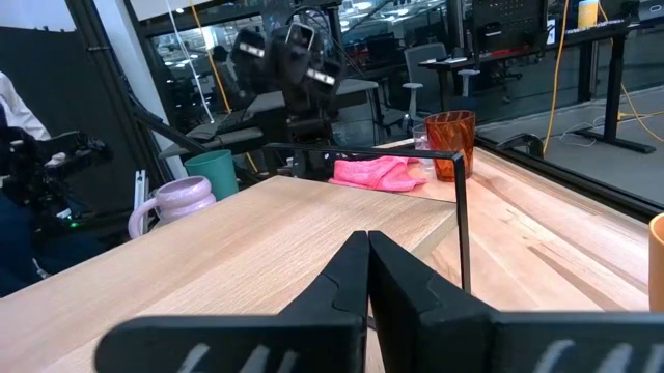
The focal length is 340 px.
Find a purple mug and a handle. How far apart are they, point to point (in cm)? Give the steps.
Purple mug: at (183, 197), depth ≈ 52.9 cm
Handle: at (150, 203), depth ≈ 53.0 cm
Gap in the image plane ≈ 5.3 cm
Depth gap = 53.0 − 52.9 = 0.1 cm
Distance = √(gap in the image plane² + depth gap²) = √(5.3² + 0.1²) = 5.3 cm
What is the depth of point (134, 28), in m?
3.653
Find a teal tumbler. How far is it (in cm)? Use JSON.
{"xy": [211, 165], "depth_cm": 61.2}
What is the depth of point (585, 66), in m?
4.267
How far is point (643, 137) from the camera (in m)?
2.959
